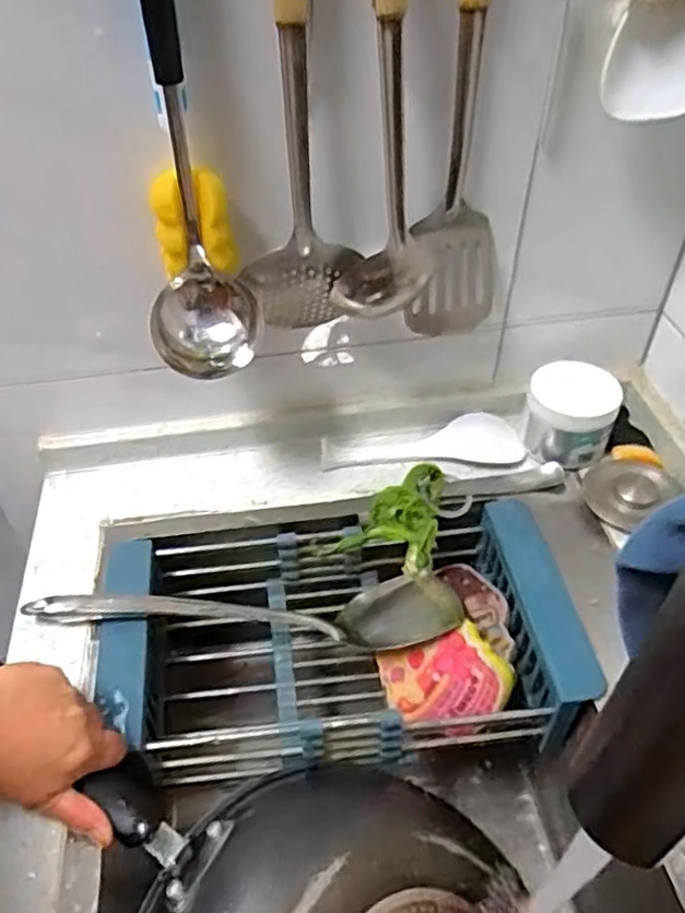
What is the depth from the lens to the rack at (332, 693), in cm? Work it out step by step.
Opposite edges: (95, 677), (585, 626)
Real size across the line of sight ≈ 42.7 cm
Size in the image = √((585 - 95)² + (677 - 626)²) = 493 px
Focal length ≈ 710 px
Distance from the camera = focal length · real size / size in the image = 710 · 42.7 / 493 = 61.5 cm
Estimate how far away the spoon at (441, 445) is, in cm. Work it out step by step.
Opposite edges: (320, 443), (522, 440)
Real size across the line of sight ≈ 20.0 cm
Size in the image = √((522 - 320)² + (443 - 440)²) = 202 px
Distance from the camera = focal length · real size / size in the image = 710 · 20.0 / 202 = 70.3 cm
